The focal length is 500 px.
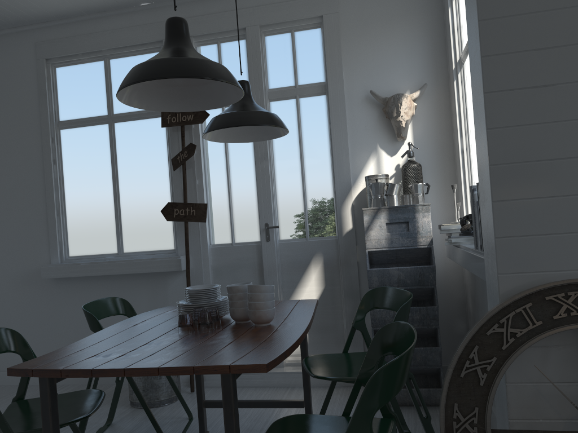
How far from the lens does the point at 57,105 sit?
202 inches

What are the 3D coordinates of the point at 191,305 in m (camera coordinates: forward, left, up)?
(2.76, 0.54, -0.44)

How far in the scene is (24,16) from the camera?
4.91 m

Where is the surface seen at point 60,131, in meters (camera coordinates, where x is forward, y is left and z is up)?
(5.14, 2.35, 0.97)

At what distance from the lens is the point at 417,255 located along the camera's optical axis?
385 centimetres

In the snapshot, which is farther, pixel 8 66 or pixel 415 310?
pixel 8 66

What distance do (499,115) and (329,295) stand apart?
9.24 feet

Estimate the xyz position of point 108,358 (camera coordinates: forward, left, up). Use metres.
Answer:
(2.10, 0.76, -0.56)

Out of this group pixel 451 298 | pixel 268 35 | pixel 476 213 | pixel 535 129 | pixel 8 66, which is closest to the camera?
pixel 535 129

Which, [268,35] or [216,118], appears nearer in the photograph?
[216,118]

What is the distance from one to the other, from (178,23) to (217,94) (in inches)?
17.2

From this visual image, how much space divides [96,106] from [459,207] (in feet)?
11.9

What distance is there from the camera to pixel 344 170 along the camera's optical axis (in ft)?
14.7

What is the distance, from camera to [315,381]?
4.39m

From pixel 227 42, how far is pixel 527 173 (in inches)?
138

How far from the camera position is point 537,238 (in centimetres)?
200

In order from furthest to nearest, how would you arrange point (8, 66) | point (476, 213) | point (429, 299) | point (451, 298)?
point (8, 66) > point (451, 298) > point (429, 299) > point (476, 213)

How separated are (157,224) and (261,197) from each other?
1.11m

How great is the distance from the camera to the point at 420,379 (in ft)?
13.0

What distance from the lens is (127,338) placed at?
8.21 feet

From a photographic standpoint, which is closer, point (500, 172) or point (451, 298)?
point (500, 172)

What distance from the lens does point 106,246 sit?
5.05 m

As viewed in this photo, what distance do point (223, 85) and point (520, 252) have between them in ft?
5.74
